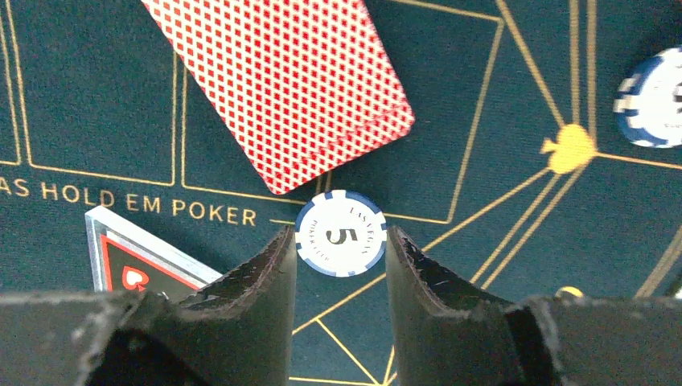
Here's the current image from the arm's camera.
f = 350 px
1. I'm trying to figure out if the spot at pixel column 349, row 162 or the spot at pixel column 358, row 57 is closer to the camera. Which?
The spot at pixel column 358, row 57.
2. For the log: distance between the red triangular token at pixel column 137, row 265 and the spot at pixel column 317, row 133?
3.9 inches.
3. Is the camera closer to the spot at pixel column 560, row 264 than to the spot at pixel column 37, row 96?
No.
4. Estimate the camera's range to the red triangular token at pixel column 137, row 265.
6.0 inches.
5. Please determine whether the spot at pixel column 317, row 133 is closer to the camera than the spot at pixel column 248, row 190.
Yes.
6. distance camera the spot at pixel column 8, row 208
5.9 inches.
